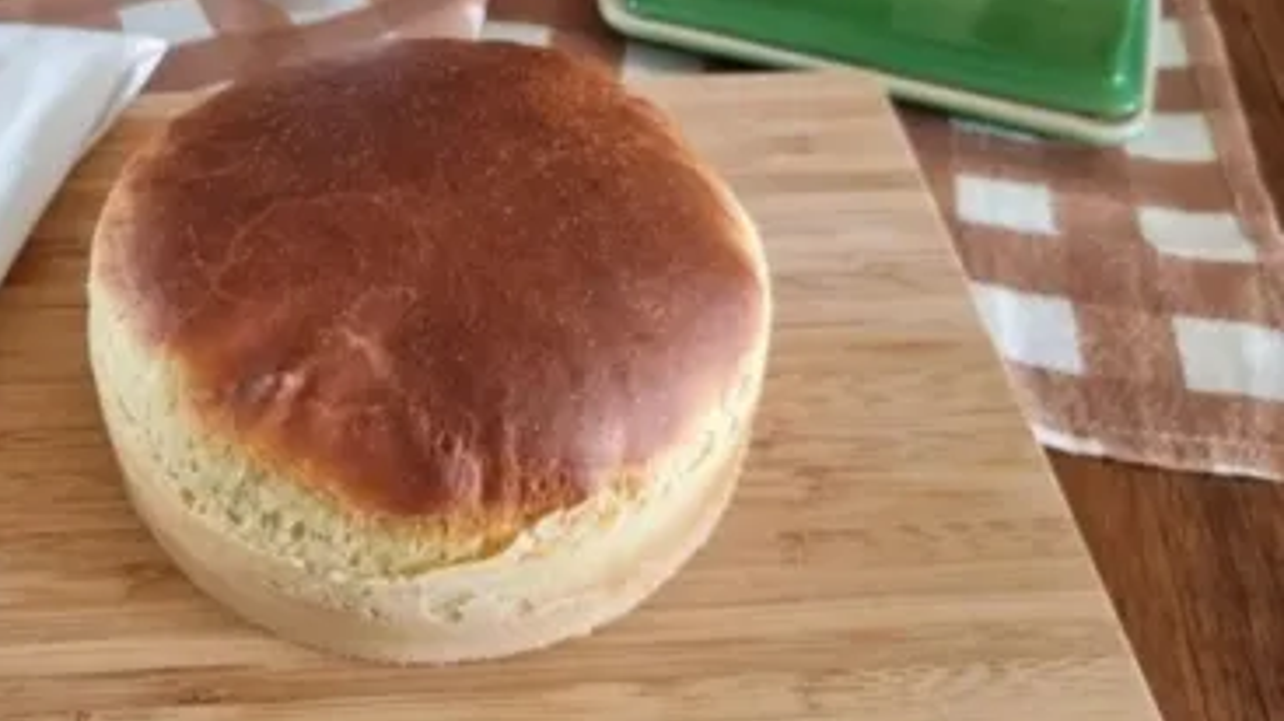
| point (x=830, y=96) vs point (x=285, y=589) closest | Point (x=285, y=589) |
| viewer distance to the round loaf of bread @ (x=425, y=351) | 61.4 cm |
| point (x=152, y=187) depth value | 66.0 cm |
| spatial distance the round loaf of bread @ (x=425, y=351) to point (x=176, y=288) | 6.9 cm |
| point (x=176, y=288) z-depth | 63.3 cm |
